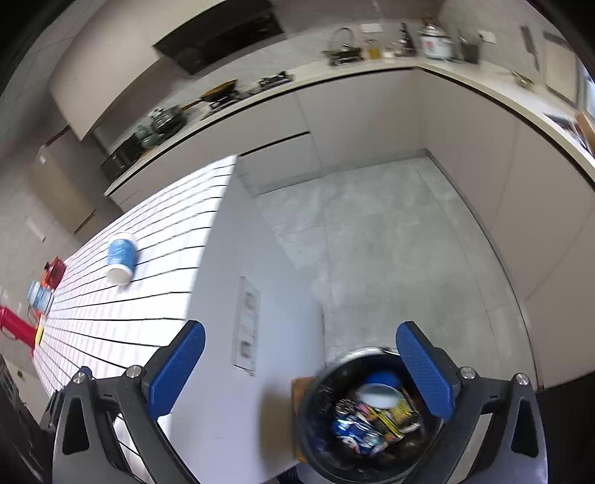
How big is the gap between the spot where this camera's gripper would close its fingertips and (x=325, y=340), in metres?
0.977

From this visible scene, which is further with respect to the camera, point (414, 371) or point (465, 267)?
point (465, 267)

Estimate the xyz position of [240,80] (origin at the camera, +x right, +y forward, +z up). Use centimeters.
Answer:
(-51.0, 148.8, 151.3)

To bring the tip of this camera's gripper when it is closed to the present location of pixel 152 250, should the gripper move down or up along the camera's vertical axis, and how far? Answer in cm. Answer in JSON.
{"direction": "up", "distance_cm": 4.8}

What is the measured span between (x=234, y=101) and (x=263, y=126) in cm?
30.4

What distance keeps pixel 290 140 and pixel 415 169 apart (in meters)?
0.958

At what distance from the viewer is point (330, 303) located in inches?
44.75

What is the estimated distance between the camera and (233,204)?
1.478ft

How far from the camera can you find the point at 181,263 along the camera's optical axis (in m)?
0.311

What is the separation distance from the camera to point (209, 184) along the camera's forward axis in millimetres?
433

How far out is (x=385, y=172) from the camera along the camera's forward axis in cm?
156.1

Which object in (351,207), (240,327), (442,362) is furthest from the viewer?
(351,207)

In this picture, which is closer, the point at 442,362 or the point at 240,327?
the point at 442,362

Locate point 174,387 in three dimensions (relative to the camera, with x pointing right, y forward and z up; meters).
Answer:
(-0.050, 0.072, -0.052)

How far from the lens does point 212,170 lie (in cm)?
47.2

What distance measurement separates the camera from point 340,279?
119.5cm

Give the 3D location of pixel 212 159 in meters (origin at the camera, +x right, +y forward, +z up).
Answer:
(-0.671, 1.566, 0.756)

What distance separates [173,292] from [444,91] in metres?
1.473

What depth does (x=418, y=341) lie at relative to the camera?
0.281 feet

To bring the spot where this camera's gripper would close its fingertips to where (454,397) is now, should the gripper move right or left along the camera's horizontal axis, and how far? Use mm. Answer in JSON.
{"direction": "right", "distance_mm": 52}

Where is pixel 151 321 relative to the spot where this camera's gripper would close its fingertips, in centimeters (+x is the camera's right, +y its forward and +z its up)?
(-20.7, 13.3, -5.3)

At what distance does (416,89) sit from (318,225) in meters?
1.198

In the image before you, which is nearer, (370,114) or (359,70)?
(359,70)

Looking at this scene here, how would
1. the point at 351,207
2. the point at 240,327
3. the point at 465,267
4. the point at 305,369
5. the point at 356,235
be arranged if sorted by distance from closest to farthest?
the point at 240,327 < the point at 305,369 < the point at 465,267 < the point at 356,235 < the point at 351,207

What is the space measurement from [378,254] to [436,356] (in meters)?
1.192

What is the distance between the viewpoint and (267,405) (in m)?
0.424

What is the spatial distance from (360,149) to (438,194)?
0.660 metres
